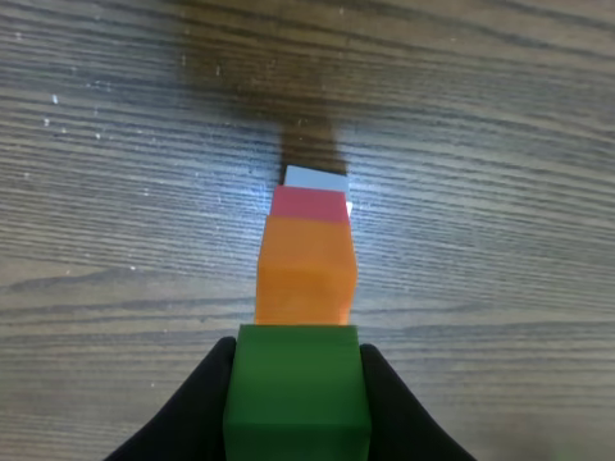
(1) Estimate the distance between the camera and the orange cube at <304, 277>.
Solution: 11 cm.
(2) What is the distance between the camera and the red cube at <313, 204>?
Solution: 14 cm.
(3) Tell me how far into the scene the green cube at <297, 383> sits, measured from the camera.
Solution: 8 cm.
(4) At what distance from the camera does point <459, 338> appear?
Solution: 22 cm.
(5) I need the actual distance from the red cube at <313, 204> to the green cube at <297, 383>, not the on-screen one.
Solution: 7 cm.
(6) How far away does point <591, 383> sit from the point where this was shot?
Solution: 24 cm.
(7) From the orange cube at <304, 277>, how far is point <454, 387>?
Solution: 17 cm.
(8) Between point <546, 220> and point <454, 387>, what's closest to the camera?
Solution: Point <546, 220>.
